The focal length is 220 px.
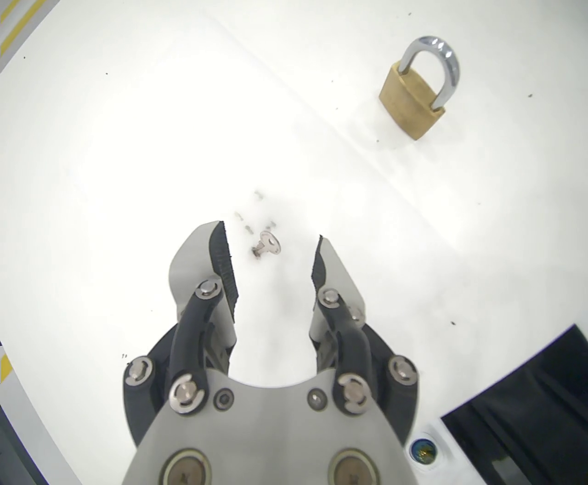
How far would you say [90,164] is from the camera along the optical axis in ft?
0.665

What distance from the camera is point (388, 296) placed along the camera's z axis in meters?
0.163

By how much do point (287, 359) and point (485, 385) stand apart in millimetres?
151

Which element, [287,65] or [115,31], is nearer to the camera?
[287,65]

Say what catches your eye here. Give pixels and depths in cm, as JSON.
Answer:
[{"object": "brass padlock", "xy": [415, 98], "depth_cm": 13.3}, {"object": "small silver key", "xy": [266, 244], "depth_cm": 16.6}]

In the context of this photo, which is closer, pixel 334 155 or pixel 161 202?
pixel 334 155

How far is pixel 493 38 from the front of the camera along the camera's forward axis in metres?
0.150

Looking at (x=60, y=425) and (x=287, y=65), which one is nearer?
(x=287, y=65)

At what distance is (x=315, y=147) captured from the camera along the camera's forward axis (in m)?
0.171

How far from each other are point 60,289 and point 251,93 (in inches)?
10.34

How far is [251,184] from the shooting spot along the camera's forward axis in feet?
0.587

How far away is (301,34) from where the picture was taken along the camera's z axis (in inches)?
6.79

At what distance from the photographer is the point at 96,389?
201 mm

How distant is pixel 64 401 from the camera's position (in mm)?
208

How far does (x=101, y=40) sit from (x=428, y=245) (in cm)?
36.5

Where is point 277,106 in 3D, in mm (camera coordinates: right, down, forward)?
(-1, -113, 176)

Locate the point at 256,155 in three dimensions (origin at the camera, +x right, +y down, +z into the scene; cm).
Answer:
(-1.8, -7.3, 17.8)

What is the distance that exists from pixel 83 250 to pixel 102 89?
159mm
